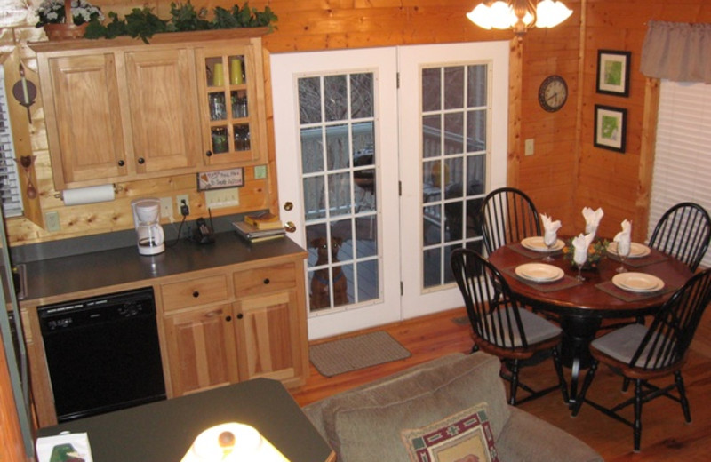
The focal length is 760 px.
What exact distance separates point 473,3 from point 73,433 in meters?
3.83

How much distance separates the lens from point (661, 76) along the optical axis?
4.70 m

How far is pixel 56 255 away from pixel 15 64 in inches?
41.2

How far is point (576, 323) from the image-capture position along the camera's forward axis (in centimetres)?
433

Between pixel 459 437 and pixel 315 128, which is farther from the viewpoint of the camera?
pixel 315 128

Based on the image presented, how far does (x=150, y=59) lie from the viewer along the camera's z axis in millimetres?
3902

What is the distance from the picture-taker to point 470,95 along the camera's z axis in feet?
16.9

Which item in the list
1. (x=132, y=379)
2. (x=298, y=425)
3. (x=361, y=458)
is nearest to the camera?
(x=298, y=425)

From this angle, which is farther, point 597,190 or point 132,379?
point 597,190

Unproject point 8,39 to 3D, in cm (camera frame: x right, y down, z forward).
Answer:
(-178, -98, 388)

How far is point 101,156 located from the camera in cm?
392

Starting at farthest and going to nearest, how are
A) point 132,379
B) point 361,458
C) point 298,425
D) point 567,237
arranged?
1. point 567,237
2. point 132,379
3. point 361,458
4. point 298,425

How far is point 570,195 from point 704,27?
1631 millimetres

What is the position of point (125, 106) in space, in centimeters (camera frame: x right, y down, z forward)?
(-118, -64, 390)

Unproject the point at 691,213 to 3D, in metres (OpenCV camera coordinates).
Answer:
(2.02, -0.10, 4.56)

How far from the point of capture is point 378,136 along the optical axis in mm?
4934

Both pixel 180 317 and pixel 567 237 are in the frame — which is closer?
pixel 180 317

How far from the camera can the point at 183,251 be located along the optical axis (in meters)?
4.24

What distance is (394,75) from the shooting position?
4875mm

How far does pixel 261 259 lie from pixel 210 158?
628 millimetres

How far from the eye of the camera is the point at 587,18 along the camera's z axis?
5301mm

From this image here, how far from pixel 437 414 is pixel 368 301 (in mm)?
2516

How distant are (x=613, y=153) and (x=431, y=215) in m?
1.36
